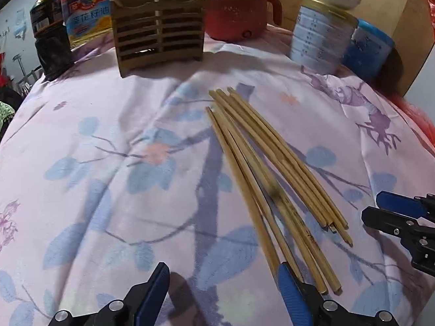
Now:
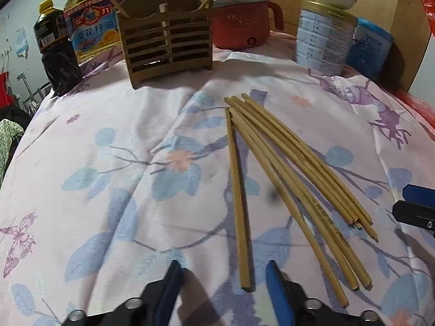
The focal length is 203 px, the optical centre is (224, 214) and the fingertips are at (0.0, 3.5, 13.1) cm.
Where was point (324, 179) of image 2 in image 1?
[301, 179]
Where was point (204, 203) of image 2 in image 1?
[176, 198]
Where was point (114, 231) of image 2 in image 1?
[89, 222]
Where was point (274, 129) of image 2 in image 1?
[255, 125]
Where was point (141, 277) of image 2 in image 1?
[110, 267]
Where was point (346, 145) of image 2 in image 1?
[329, 146]
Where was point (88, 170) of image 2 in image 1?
[70, 159]
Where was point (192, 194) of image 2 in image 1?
[165, 188]
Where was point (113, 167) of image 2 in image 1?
[93, 157]
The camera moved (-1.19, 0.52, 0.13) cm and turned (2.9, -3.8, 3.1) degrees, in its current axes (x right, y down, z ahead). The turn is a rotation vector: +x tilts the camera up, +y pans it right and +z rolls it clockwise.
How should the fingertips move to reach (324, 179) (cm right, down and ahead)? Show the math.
Match in image 1: (301, 179)
Lens distortion: too large to triangulate
Estimated depth ≈ 16.5 cm
Right of the camera ≈ 9.0 cm
Down from the camera ≈ -3.2 cm
From the fingertips = (right, down, depth) − fingertips = (9.0, -3.2, 16.5) − (0.0, 3.5, 13.1) = (9.0, -6.7, 3.4) cm
Would closing now pinch that exact spot? no
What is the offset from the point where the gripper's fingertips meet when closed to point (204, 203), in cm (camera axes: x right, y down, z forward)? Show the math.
Match in image 1: (176, 198)
Lens distortion: too large to triangulate
Estimated depth ≈ 15.2 cm
Right of the camera = (x − centre x) × depth ÷ focal length = (204 − 224) × 15.2 ÷ 203 = -1.5 cm
Down from the camera = (y − centre y) × depth ÷ focal length = (203 − 214) × 15.2 ÷ 203 = -0.8 cm
From the fingertips = (right, down, depth) − fingertips = (-1.5, -0.8, 15.2) − (0.0, 3.5, 13.1) = (-1.5, -4.3, 2.1) cm
Would closing now pinch that exact spot? no
